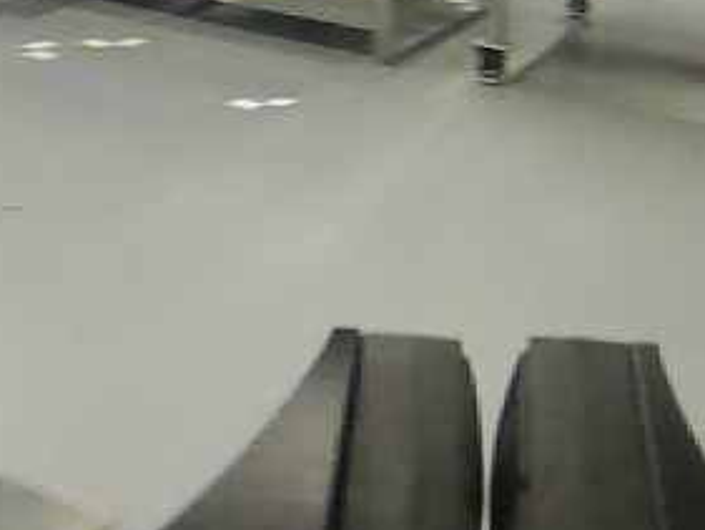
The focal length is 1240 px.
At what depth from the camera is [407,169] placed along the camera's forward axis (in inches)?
95.44

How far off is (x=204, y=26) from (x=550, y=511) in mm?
3132

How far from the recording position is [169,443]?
1654 millimetres

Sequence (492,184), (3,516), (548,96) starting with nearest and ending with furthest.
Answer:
(3,516) → (492,184) → (548,96)

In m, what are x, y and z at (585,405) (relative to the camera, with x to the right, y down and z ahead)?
(0.019, 0.012, 0.102)

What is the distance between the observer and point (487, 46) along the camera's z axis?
2820 millimetres

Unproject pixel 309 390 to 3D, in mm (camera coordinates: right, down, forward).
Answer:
(-4, 11, 109)

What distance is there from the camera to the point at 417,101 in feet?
9.010

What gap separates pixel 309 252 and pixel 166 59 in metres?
1.004

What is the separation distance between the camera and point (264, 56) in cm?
296.7

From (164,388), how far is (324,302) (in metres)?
0.318

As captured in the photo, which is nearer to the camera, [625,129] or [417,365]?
[417,365]

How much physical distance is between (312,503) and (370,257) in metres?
2.012

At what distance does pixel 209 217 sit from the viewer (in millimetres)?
2213

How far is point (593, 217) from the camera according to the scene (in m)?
2.252

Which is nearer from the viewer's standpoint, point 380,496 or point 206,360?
point 380,496

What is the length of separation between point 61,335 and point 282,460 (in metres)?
1.824

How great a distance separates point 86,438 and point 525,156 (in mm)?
1162

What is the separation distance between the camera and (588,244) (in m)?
2.161

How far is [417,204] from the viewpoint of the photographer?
2.287m

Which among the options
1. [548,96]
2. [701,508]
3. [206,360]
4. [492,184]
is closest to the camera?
[701,508]

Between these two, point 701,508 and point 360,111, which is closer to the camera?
point 701,508

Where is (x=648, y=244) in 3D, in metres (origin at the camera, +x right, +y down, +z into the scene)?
(0.525, -0.034, 2.167)
